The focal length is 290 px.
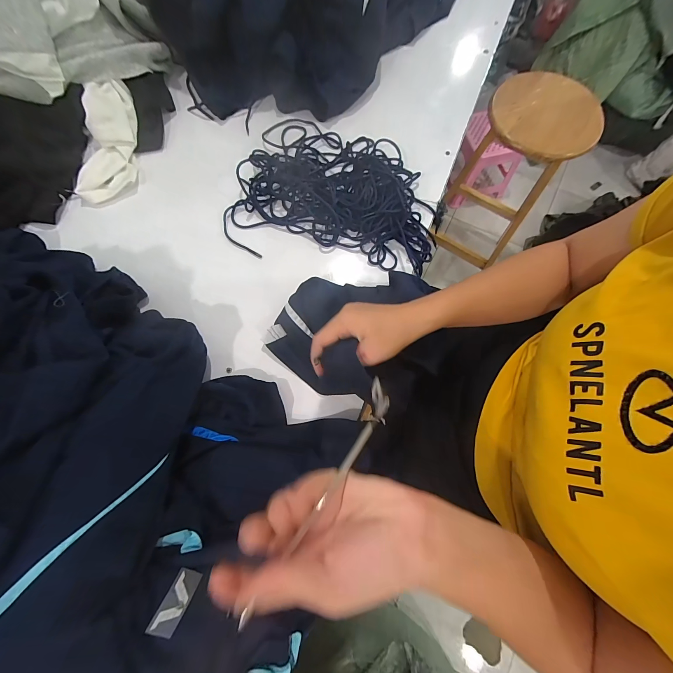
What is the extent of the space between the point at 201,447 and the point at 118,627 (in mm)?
174

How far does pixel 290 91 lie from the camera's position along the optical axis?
57.6cm

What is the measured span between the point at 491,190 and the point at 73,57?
1523 mm

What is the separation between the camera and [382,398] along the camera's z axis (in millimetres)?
213

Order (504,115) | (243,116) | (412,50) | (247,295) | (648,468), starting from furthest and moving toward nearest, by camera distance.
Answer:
(504,115), (412,50), (243,116), (247,295), (648,468)

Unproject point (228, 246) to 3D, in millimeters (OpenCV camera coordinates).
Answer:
(-188, -157, 515)

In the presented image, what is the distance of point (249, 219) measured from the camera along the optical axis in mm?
537

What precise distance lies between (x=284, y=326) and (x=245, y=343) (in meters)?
0.07

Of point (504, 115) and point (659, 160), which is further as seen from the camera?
point (659, 160)

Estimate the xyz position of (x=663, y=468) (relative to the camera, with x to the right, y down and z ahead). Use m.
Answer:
(0.184, 0.074, 0.166)

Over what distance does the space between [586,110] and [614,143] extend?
1.14 metres

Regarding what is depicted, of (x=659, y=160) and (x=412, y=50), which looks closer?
(x=412, y=50)

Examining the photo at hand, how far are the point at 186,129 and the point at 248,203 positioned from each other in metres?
0.24

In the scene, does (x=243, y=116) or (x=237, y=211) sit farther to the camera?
(x=243, y=116)

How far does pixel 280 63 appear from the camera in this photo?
54.6 centimetres

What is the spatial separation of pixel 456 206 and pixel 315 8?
3.640 feet

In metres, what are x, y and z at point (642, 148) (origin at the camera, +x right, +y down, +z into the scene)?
(1.531, -0.940, 1.475)

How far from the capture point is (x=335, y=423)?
422 millimetres

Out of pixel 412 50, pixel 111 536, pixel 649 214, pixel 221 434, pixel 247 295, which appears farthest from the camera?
pixel 412 50

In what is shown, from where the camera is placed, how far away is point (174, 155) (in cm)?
57.9

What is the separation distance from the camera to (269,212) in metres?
0.54

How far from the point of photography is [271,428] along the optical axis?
16.52 inches

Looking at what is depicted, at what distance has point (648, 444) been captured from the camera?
175mm
